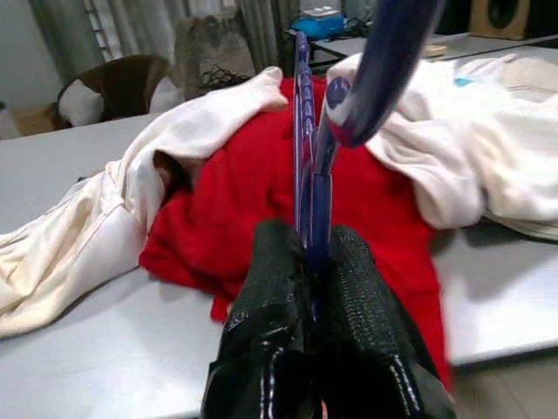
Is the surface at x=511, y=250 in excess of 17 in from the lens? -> No
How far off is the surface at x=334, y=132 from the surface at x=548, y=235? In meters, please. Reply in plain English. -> The straight-line distance between the surface at x=548, y=235 and the surface at x=334, y=132 is 0.254 m.
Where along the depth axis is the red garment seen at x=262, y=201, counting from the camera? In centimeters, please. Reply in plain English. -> The red garment seen at x=262, y=201 appears at a camera distance of 23.4 cm.
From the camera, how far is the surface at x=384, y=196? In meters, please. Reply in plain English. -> The surface at x=384, y=196 lies at roughly 0.242 m from the camera.
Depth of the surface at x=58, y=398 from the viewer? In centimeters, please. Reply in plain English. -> The surface at x=58, y=398 sits 20.3 cm from the camera.
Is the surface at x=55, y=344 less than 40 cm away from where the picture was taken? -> Yes
